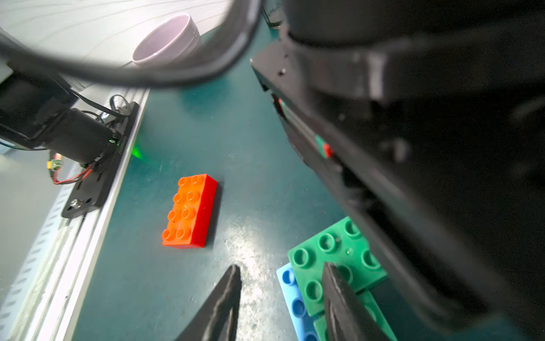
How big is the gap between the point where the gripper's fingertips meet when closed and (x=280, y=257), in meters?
0.060

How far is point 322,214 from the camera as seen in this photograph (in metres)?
0.157

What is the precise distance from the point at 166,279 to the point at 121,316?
1.96 inches

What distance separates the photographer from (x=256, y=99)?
0.256 metres

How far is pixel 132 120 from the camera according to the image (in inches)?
13.45

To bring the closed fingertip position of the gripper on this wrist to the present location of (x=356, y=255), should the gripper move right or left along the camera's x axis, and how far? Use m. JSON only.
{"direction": "right", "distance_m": 0.049}

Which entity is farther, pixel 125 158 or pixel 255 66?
pixel 125 158

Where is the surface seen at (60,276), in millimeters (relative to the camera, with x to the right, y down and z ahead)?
(-252, 119, 225)

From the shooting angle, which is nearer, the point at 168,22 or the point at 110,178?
the point at 110,178

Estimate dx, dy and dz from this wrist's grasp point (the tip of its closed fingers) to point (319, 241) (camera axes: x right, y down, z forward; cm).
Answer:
(2.8, -0.7, 2.7)

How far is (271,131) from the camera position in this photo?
218mm

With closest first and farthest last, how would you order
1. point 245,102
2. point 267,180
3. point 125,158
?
point 267,180, point 245,102, point 125,158

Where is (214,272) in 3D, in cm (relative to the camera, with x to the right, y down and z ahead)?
(-5.1, 8.4, 16.4)

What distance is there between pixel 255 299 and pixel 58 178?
1.253 ft

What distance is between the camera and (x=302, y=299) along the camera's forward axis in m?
0.119

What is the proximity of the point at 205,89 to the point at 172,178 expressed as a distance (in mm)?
154

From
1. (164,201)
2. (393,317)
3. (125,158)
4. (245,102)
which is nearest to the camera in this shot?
(393,317)

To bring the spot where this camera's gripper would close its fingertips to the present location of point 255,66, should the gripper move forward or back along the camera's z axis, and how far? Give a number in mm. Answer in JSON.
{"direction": "back", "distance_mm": 19}

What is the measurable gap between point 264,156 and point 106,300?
206 millimetres

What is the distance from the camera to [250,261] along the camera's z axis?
0.159m

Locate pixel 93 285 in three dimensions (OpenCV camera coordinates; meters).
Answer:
(-0.191, 0.115, 0.202)

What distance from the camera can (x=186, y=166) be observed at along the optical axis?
0.788 feet

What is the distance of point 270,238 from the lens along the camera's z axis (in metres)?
0.162

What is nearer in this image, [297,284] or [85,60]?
[297,284]

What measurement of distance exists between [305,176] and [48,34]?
0.713 metres

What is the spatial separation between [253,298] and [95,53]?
2.253 feet

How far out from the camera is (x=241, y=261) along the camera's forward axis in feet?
0.528
